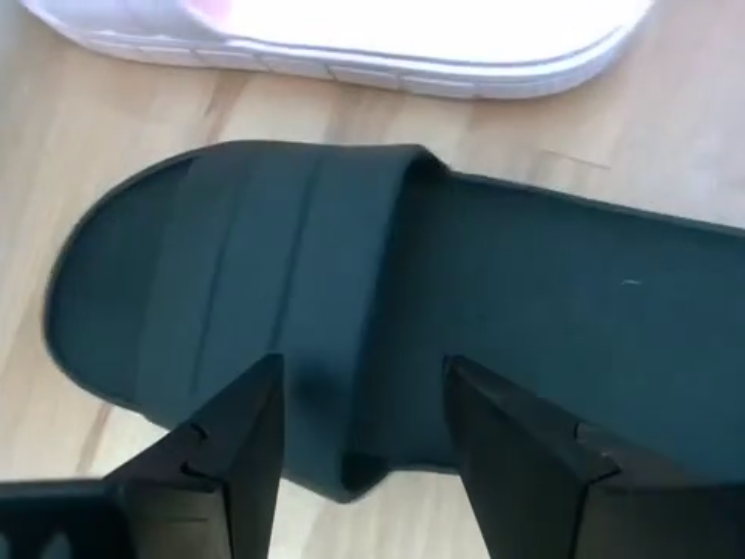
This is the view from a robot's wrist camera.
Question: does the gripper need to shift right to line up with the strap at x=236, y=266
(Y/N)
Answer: N.

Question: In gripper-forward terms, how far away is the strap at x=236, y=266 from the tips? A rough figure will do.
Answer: 0.03 meters.

